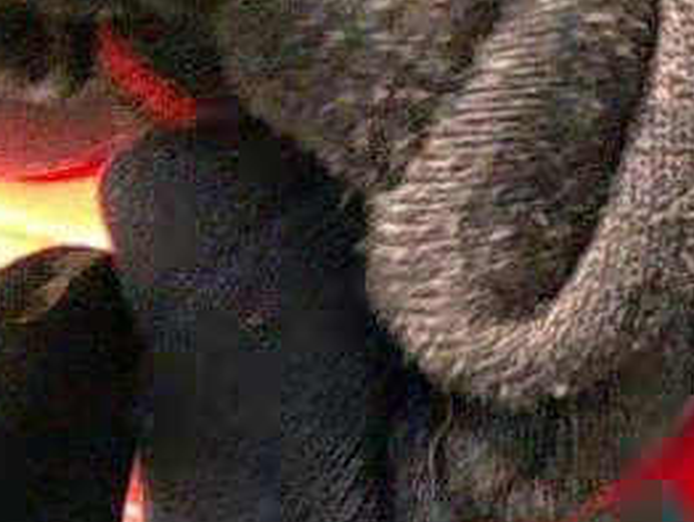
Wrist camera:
Operator: Camera-to-surface at (231, 1) range?
Robot: That's 0.071 m.
Operator: How far away does the surface at (184, 250) sit from the point where this was shot?
Robot: 0.083 m.
Operator: What distance separates the surface at (393, 173) from the camera?
Robot: Its depth is about 0.071 m.
Operator: please estimate depth for the surface at (668, 266)
Robot: Depth: 0.077 m.
Operator: How far off is the surface at (433, 409) from the surface at (184, 250)?
Robot: It comes to 0.024 m.
